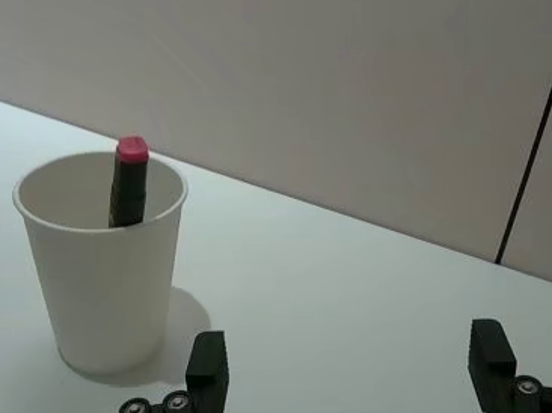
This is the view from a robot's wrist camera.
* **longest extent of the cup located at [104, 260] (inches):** 5.1
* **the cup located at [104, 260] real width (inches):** 2.9
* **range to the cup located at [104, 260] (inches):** 11.6
